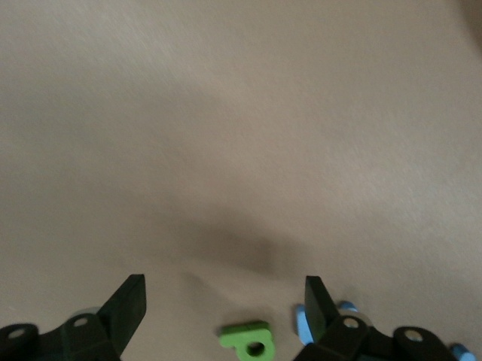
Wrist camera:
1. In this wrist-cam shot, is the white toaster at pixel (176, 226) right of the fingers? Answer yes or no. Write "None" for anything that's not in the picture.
None
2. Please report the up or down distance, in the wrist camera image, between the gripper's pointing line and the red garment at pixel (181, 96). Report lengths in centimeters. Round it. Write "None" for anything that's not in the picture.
None
